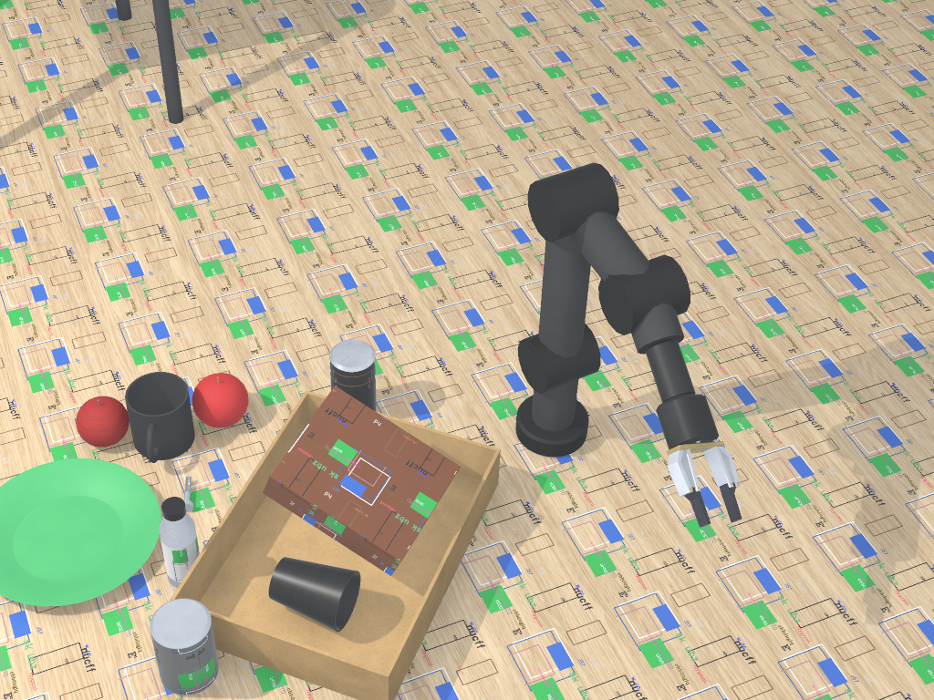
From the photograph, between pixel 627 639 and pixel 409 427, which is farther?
pixel 409 427

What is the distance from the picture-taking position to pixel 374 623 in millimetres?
1904

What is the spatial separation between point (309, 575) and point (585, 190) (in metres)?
0.60

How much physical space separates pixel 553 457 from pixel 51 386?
765 millimetres

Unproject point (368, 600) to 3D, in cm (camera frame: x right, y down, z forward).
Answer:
(-13.0, 33.2, 193.0)

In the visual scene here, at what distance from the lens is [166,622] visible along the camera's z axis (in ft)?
5.80

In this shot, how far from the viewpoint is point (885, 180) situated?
2626 mm

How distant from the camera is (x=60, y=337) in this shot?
2.27m

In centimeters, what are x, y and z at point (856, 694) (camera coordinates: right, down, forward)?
(49.7, 43.9, 185.3)

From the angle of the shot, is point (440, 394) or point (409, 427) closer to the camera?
point (409, 427)

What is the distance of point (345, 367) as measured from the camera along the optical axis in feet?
6.80

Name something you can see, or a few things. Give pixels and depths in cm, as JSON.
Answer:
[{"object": "can", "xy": [355, 370], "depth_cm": 207.4}, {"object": "plate", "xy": [74, 530], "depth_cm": 199.7}]

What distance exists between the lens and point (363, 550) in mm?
1883

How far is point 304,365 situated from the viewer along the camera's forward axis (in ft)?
7.37

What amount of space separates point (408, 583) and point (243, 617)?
8.76 inches

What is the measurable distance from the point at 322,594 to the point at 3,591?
42.6cm

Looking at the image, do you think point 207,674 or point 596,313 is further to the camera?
point 596,313

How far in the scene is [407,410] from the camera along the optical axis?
2.18m
